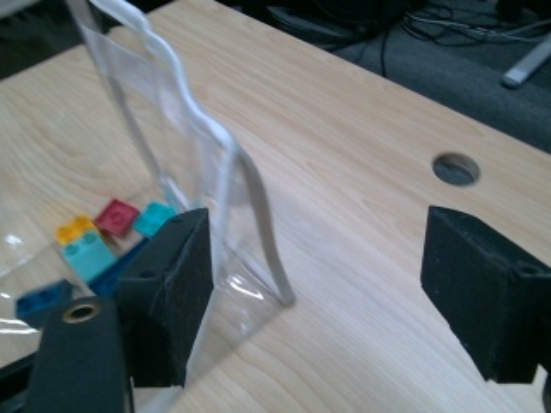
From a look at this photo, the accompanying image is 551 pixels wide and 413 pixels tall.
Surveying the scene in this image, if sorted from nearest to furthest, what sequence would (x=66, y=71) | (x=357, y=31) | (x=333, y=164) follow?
1. (x=333, y=164)
2. (x=66, y=71)
3. (x=357, y=31)

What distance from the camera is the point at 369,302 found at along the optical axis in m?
0.31

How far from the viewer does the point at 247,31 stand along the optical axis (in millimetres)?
581

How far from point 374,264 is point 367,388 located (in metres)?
0.10

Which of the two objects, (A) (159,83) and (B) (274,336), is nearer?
(A) (159,83)

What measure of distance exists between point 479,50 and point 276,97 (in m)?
1.60

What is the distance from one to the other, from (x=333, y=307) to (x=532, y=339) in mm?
248

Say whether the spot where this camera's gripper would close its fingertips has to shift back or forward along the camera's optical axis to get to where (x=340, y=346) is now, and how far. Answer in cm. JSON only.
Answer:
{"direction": "forward", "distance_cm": 17.7}

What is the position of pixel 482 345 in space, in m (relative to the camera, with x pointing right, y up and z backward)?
(0.042, -0.028, -0.073)

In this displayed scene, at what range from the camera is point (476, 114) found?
1.41m

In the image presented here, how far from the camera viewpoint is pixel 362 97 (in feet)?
1.54

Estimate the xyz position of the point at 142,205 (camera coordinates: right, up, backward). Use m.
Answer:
(-0.136, 0.001, -0.384)

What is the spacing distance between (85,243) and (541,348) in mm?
333

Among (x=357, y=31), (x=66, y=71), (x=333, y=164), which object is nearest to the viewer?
(x=333, y=164)

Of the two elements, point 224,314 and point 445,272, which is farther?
point 224,314

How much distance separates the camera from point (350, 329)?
0.973 ft

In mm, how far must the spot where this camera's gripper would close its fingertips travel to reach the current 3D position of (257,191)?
81

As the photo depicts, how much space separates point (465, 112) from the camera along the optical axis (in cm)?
141.7

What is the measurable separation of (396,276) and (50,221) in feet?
1.11

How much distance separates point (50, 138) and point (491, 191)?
50.0cm

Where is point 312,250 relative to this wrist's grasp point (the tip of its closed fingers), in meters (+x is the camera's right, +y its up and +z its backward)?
(0.022, -0.032, -0.229)

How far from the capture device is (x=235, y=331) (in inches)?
11.84

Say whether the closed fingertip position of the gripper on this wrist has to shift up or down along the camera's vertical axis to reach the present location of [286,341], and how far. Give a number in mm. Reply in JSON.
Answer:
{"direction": "down", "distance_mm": 98}

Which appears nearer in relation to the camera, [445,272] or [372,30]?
[445,272]

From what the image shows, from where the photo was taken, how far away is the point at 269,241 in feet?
0.83

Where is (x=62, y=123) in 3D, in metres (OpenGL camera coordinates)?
(-0.265, 0.104, -0.471)

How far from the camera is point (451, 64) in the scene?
5.276 feet
